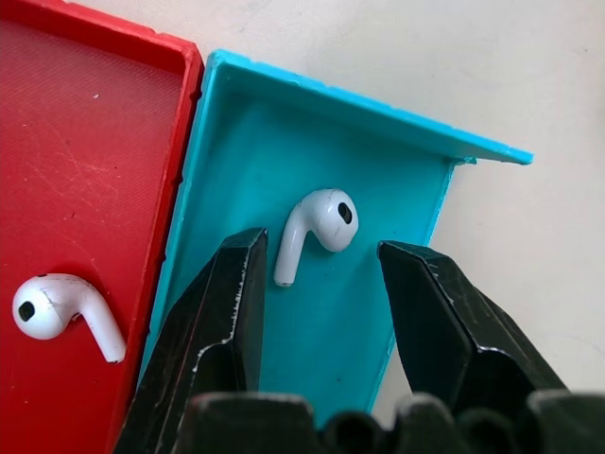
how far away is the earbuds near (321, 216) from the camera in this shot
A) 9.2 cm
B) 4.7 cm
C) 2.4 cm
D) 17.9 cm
A
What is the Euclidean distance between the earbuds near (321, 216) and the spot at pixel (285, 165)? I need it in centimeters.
1.8 cm.
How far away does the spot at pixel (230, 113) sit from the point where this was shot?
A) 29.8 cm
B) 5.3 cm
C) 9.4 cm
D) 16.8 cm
C
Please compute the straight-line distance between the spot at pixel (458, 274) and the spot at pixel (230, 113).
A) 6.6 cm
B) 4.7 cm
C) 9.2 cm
A
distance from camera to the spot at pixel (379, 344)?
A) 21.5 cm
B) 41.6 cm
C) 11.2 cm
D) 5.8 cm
C
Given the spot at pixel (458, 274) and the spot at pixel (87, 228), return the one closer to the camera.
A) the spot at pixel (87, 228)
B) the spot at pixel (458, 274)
B
